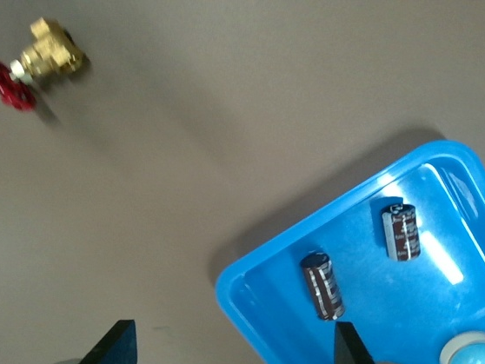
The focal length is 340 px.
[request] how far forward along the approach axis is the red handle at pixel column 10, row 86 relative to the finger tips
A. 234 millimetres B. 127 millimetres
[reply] B
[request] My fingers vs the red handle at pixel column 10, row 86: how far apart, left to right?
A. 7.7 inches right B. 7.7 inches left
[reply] B
